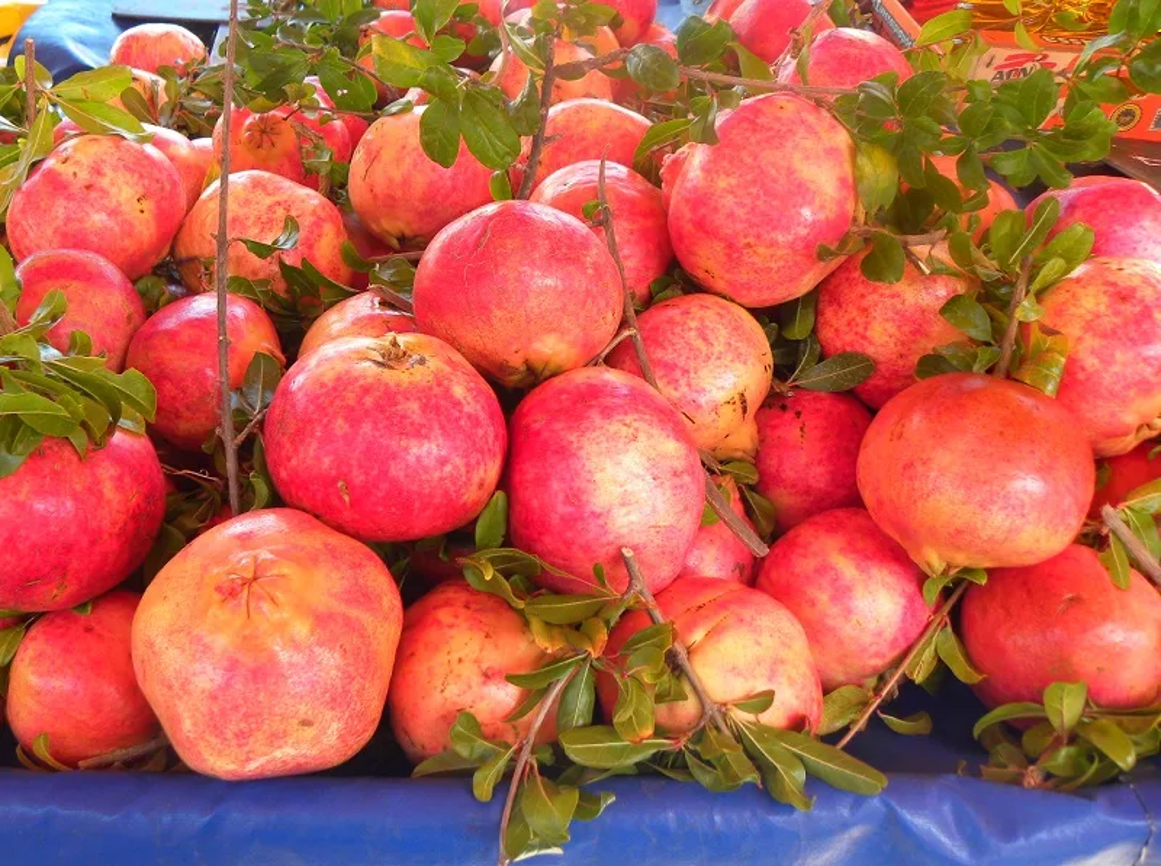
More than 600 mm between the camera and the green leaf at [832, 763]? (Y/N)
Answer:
N
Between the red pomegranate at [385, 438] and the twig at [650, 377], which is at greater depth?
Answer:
twig
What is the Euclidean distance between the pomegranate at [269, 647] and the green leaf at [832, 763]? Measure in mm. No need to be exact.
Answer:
203
